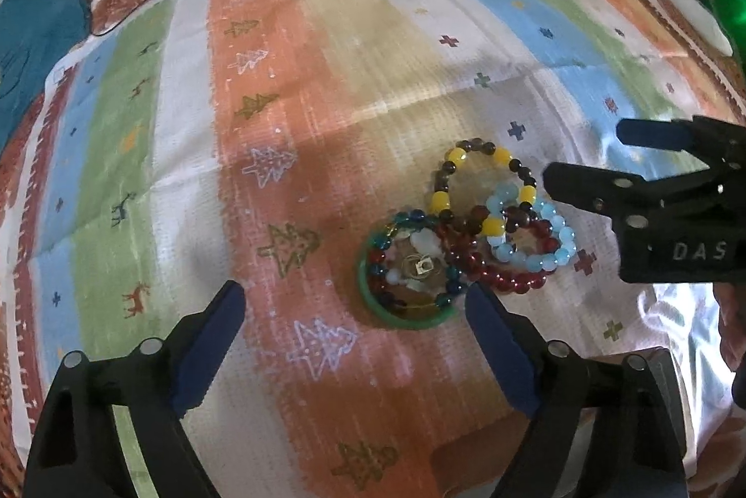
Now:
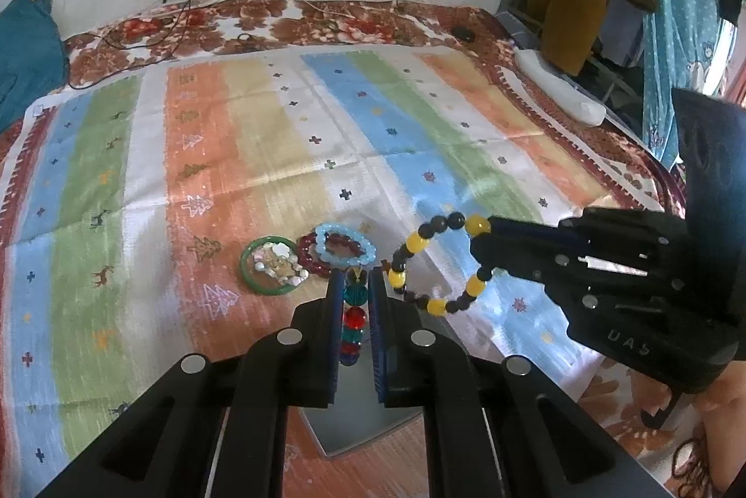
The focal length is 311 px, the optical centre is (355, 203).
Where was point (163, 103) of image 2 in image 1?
[206, 18]
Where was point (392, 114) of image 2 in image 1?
[538, 8]
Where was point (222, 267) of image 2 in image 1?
[324, 284]
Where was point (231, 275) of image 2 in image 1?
[341, 297]
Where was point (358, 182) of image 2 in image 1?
[530, 110]
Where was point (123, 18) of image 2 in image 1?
out of view
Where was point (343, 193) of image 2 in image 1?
[514, 129]
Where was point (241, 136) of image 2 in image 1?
[330, 42]
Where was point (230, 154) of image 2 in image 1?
[315, 72]
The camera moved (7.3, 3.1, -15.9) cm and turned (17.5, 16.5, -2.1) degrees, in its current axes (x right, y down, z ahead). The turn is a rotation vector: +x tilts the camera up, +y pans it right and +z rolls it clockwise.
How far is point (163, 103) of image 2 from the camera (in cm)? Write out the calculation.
Same point in image 1: (206, 18)
Lens distortion: too large to triangulate
Depth ≈ 47.2 cm
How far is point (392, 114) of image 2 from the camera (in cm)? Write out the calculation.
Same point in image 1: (538, 8)
Lens distortion: too large to triangulate
Depth ≈ 56.9 cm
